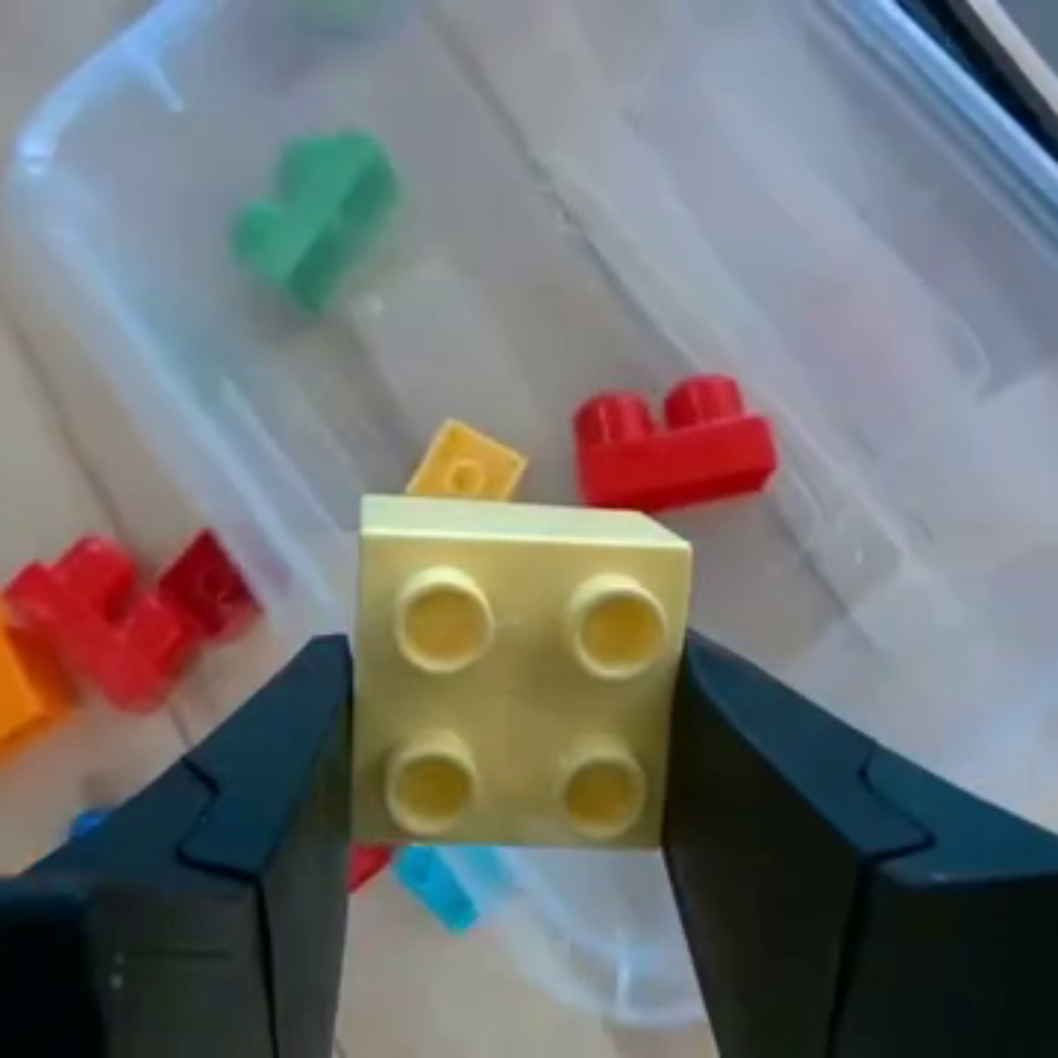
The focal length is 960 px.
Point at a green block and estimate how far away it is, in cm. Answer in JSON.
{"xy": [301, 233], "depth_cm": 34.2}
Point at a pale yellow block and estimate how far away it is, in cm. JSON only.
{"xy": [524, 601], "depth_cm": 9.0}
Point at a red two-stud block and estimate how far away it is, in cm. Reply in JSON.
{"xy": [653, 471], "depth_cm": 30.9}
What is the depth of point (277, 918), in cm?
6.5
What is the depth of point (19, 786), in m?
0.360
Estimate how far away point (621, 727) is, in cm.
9.1
